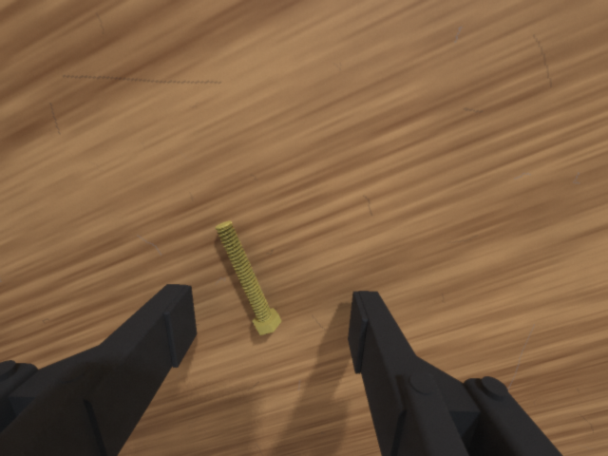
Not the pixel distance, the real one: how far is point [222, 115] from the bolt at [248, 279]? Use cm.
5.4cm

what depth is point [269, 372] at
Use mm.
114mm

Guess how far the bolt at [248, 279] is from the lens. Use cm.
9.0cm

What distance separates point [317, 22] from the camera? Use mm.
71mm

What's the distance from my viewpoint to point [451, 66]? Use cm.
7.4cm

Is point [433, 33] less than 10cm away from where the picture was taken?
Yes

